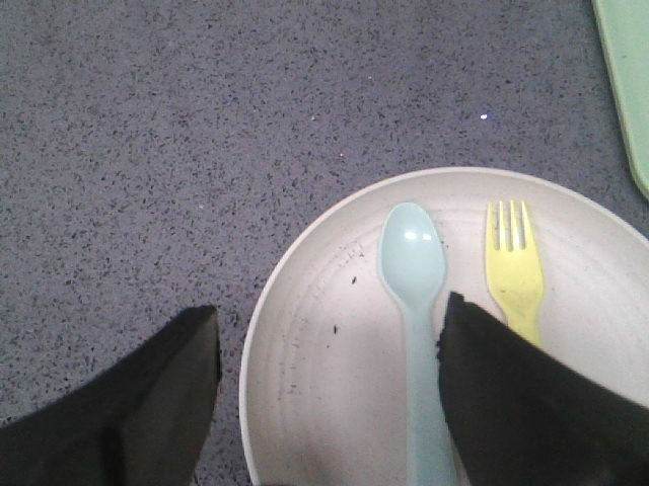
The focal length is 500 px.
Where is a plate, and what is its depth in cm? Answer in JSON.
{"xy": [322, 390], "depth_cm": 23.2}
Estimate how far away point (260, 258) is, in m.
0.268
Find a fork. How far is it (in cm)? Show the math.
Location: (512, 262)
Endpoints: (487, 275), (541, 271)
Size in pixels = √((541 - 487)² + (275 - 271)²) = 54 px
Physical size ≈ 2.5 cm
Distance = focal length · physical size / size in pixels = 500 · 2.5 / 54 = 23.1 cm
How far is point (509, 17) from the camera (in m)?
0.327
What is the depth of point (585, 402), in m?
0.073
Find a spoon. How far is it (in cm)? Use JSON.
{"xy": [411, 253], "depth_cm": 24.9}
